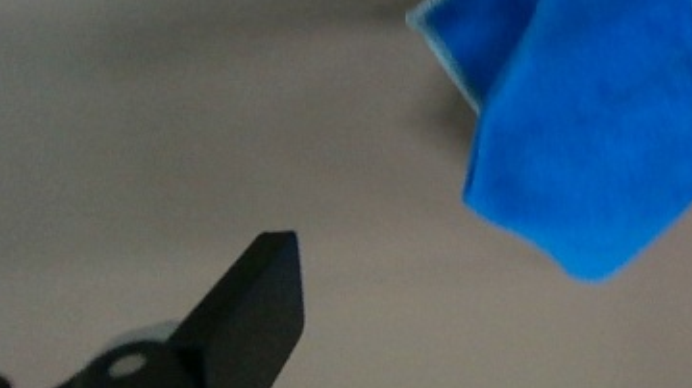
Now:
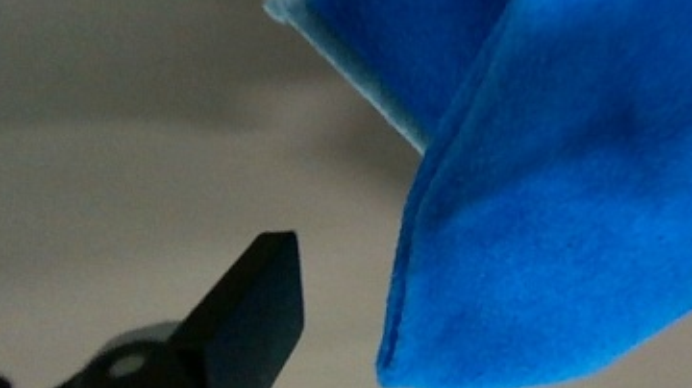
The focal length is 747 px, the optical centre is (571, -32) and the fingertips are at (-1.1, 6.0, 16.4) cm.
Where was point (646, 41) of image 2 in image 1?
[613, 42]
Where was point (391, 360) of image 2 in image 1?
[468, 191]
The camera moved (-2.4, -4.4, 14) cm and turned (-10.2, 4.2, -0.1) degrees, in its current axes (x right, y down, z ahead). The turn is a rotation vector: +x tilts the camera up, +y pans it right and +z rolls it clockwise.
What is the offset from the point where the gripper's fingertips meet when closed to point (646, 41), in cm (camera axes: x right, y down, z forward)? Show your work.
Match in image 1: (613, 42)
Lens distortion: small
With the camera's turn undone = (613, 42) rotated by (10.2, -4.2, 0.1) degrees = (558, -91)
Disparity in y = -91 - 41 = -132 px
Pixels from centre = -91 - (-32) = -59 px
Depth = (focal length · move down - pixels from centre · move ahead) / disparity = (747 · (-4.4) - (-59) · 14) / (-132) = (-3286.8 - (-826)) / (-132) = -2460.8 / (-132) = 18.6 cm
Right of the camera = (x - centre x) · depth / focal length = (646 - 571) · 18.6 / 747 = 1.9 cm
Down from the camera = (y - centre y) · depth / focal length = (41 - (-32)) · 18.6 / 747 = 1.8 cm
Offset = (right, down, depth) - fingertips = (1.9, 1.8, 18.6) - (-1.1, 6.0, 16.4) = (3.0, -4.2, 2.2) cm
Would closing now pinch that exact spot? no
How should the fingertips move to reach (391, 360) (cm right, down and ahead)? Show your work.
Match in image 1: (468, 191)
Lens distortion: small
With the camera's turn undone = (468, 191) rotated by (10.2, -4.2, 0.1) degrees = (416, 54)
Disparity in y = 54 - 360 = -306 px
Pixels from centre = 54 - (-32) = 86 px
Depth = (focal length · move down - pixels from centre · move ahead) / disparity = (747 · (-4.4) - 86 · 14) / (-306) = (-3286.8 - 1204) / (-306) = -4490.8 / (-306) = 14.7 cm
Right of the camera = (x - centre x) · depth / focal length = (391 - 571) · 14.7 / 747 = -3.5 cm
Down from the camera = (y - centre y) · depth / focal length = (360 - (-32)) · 14.7 / 747 = 7.7 cm
Offset = (right, down, depth) - fingertips = (-3.5, 7.7, 14.7) - (-1.1, 6.0, 16.4) = (-2.4, 1.7, -1.7) cm
Would closing now pinch that exact spot? maybe
